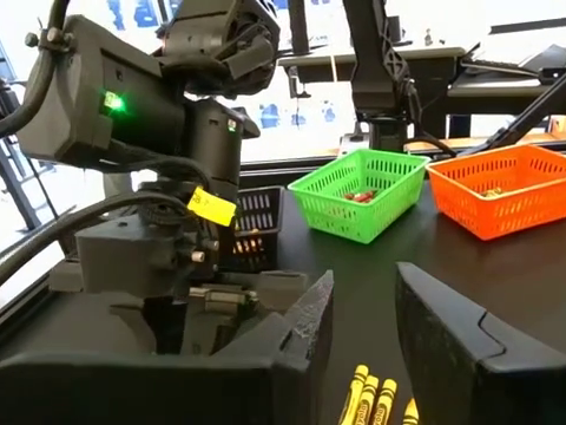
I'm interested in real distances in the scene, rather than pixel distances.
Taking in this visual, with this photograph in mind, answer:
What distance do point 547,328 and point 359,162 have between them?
32.0 centimetres

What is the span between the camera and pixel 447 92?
797 millimetres

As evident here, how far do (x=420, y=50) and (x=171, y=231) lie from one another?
76.2 centimetres

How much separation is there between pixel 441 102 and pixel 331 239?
0.548 meters

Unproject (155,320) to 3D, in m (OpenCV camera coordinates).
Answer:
(-0.084, 0.071, 0.260)

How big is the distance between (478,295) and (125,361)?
33.8 centimetres

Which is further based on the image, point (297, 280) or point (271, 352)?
point (297, 280)

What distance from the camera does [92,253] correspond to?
0.203 m

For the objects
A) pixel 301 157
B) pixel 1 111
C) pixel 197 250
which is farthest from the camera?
pixel 1 111

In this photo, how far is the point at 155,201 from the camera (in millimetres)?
209

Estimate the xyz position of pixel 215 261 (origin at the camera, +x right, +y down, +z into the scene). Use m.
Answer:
(-0.041, 0.030, 0.239)

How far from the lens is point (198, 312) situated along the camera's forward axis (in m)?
0.256

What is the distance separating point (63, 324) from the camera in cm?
37.4

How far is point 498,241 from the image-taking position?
381 mm

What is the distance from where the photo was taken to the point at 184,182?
0.241 metres

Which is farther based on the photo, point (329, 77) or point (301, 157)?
point (329, 77)

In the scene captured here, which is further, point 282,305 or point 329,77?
point 329,77

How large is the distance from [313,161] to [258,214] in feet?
0.686

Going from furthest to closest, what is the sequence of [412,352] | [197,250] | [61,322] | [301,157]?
[301,157]
[61,322]
[197,250]
[412,352]

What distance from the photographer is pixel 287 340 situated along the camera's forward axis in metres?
0.068

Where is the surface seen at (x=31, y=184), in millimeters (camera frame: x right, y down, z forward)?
(-1815, -201, 2933)

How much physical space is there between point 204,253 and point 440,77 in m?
0.763

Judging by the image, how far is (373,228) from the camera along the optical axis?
1.329ft
